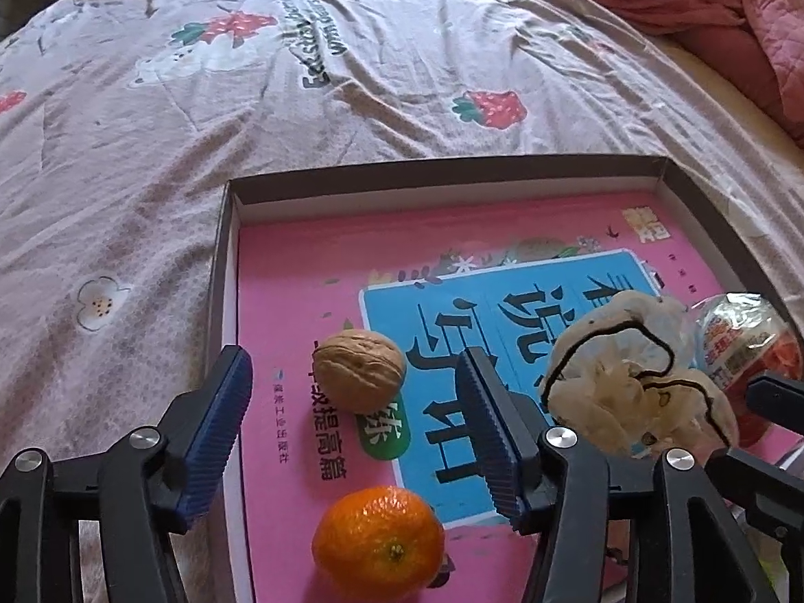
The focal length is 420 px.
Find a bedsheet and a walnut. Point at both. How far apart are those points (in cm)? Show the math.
Bedsheet: at (19, 299), depth ≈ 17.6 cm
Walnut: at (358, 367), depth ≈ 14.6 cm
Gap in the image plane ≈ 18.6 cm
Depth gap = 17.6 − 14.6 = 3.0 cm
Straight-line distance = √(gap in the image plane² + depth gap²) = √(18.6² + 3.0²) = 18.8 cm
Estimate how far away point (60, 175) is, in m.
0.245
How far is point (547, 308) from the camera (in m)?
0.193
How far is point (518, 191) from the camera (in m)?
0.243
